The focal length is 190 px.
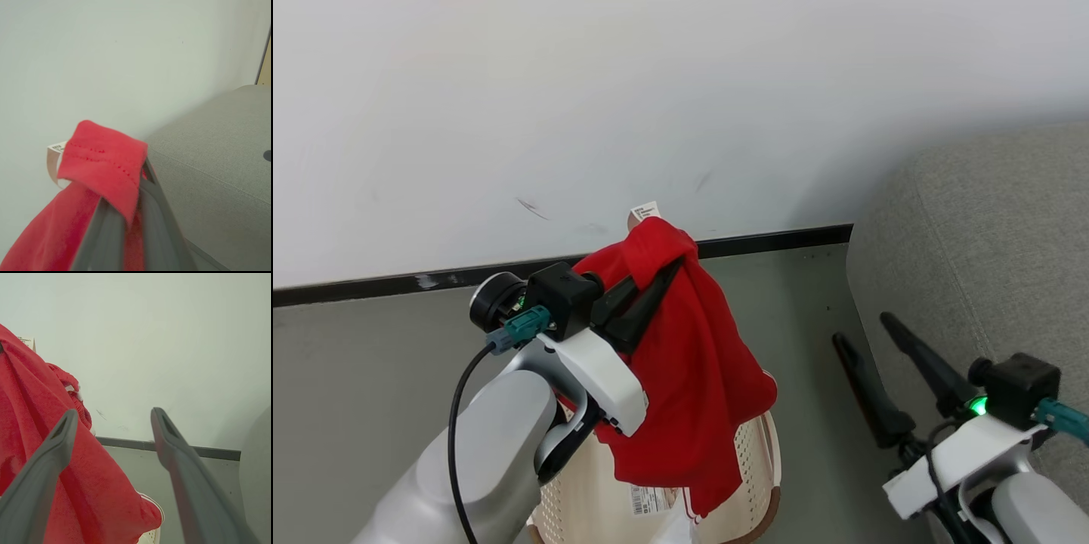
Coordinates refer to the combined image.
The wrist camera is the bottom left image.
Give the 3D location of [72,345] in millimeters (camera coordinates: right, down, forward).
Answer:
(-194, -196, 551)

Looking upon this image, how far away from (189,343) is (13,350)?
1.368ft

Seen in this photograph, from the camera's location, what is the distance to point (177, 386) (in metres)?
0.555

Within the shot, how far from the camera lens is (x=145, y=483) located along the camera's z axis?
649mm

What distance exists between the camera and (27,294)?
1.583ft

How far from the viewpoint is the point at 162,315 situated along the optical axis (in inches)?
17.69

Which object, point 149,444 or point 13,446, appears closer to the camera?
point 13,446

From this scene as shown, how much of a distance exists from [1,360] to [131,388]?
1.523ft

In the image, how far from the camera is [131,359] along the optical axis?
0.534m

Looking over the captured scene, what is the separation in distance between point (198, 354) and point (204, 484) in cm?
46.7

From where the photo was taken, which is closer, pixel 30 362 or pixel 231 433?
pixel 30 362

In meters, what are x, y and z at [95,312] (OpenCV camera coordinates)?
(-0.103, -0.254, 0.476)

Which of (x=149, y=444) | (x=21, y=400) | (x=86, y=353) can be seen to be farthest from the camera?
(x=149, y=444)

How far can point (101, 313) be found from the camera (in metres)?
0.476

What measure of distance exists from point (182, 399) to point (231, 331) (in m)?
0.210

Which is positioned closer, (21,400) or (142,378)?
(21,400)

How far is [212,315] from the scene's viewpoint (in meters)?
0.429

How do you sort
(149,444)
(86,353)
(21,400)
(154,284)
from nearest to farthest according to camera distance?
(21,400) < (154,284) < (86,353) < (149,444)

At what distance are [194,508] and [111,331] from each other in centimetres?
50.5

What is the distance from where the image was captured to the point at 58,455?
0.261 ft

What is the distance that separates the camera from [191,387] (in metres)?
0.546

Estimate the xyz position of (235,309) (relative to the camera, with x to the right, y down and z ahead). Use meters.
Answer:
(0.205, -0.205, 0.412)

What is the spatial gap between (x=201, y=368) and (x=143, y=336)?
0.171 meters
